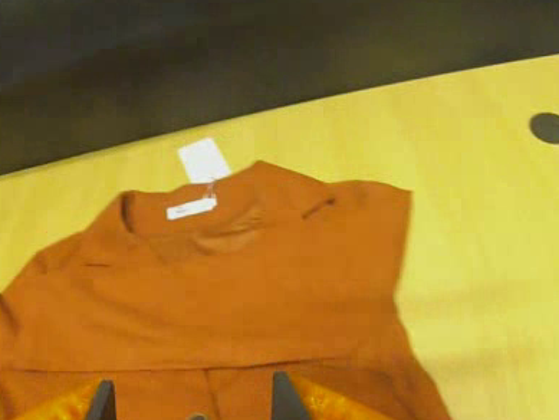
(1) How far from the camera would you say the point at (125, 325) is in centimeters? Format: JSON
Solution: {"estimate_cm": 40.2}
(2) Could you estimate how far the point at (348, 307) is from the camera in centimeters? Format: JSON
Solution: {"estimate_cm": 38.2}
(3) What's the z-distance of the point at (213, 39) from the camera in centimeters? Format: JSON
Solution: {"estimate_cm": 49.1}
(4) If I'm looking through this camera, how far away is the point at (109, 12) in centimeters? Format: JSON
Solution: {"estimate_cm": 43.4}
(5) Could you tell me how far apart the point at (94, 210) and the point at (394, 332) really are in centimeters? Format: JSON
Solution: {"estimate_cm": 40.7}
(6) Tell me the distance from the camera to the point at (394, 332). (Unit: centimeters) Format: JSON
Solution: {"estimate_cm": 36.4}
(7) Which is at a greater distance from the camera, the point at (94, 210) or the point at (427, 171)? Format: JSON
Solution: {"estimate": "point at (94, 210)"}
